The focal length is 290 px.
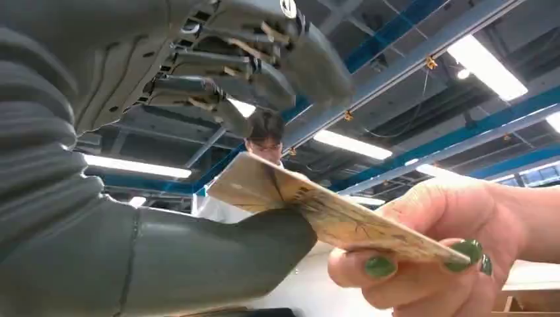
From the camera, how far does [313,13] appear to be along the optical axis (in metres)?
2.170
